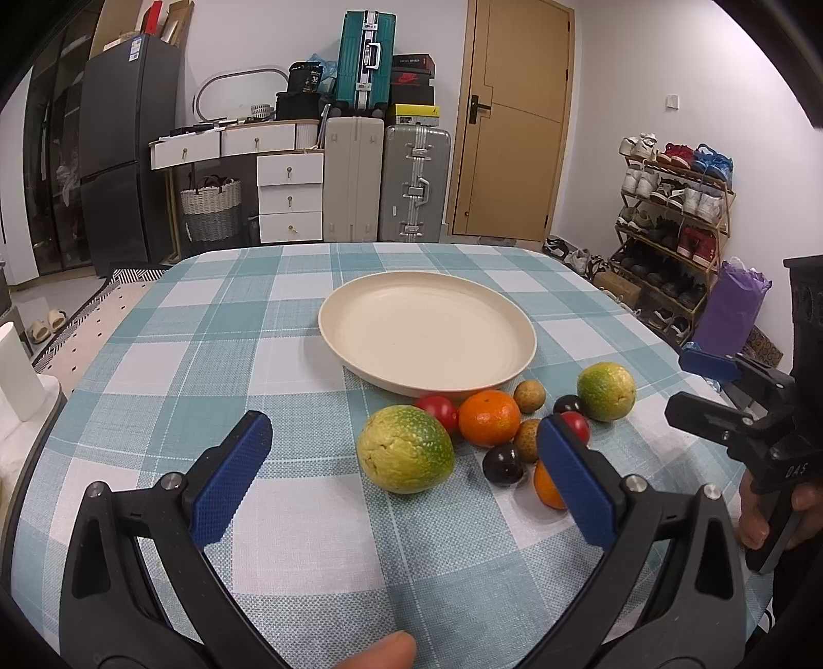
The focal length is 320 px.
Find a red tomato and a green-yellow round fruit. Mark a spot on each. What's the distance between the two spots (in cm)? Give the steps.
Red tomato: pixel (435, 405), depth: about 21.6 cm
Green-yellow round fruit: pixel (404, 446), depth: about 16.2 cm
Gap across the image: about 2.4 cm
Depth gap = 21.6 - 16.2 = 5.4 cm
Total distance = sqrt(gap across the image^2 + depth gap^2) = sqrt(2.4^2 + 5.4^2) = 5.9 cm
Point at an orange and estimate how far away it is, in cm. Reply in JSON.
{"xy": [489, 414], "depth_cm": 20.3}
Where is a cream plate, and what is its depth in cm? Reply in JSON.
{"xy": [415, 333], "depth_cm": 33.4}
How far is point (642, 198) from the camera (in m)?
1.365
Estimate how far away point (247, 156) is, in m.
1.515
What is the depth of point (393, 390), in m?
0.241
